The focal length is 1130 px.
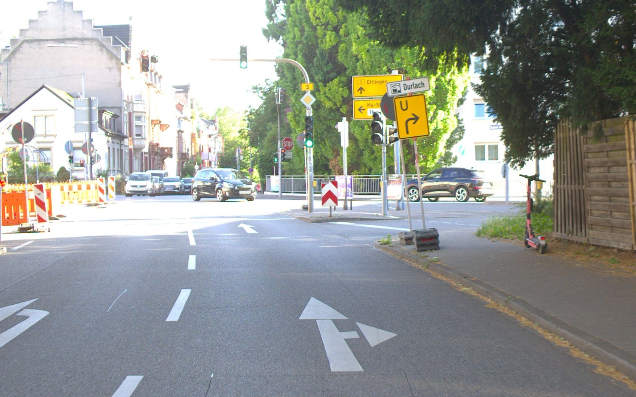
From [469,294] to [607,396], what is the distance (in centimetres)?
541

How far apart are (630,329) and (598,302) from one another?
66.4 inches

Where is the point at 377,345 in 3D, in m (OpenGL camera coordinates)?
(0.50, -1.22, -9.21)

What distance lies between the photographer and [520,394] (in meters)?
7.29

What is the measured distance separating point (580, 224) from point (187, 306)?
817cm

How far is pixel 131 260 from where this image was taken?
17.0 meters

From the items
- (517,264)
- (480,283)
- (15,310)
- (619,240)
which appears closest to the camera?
(15,310)

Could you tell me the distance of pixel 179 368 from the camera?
8260mm

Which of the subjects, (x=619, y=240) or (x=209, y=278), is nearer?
(x=209, y=278)

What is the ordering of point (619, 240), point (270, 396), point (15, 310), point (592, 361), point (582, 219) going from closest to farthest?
point (270, 396) < point (592, 361) < point (15, 310) < point (619, 240) < point (582, 219)

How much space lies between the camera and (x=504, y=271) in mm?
14229

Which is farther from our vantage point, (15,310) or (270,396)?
(15,310)

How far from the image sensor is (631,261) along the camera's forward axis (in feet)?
47.0

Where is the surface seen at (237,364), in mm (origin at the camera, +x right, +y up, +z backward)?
(-575, -1240, -8304)

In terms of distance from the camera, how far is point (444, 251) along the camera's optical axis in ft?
56.4

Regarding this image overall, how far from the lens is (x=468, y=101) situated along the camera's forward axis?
7164 centimetres

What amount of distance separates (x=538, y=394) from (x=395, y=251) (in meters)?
11.5

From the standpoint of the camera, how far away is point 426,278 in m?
14.4

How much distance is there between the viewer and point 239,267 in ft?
52.4

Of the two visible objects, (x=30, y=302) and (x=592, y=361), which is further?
(x=30, y=302)

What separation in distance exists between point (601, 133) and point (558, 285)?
461 centimetres

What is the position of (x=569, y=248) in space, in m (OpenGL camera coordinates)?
(3.65, -0.78, -16.33)

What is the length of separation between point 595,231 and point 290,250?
513 centimetres
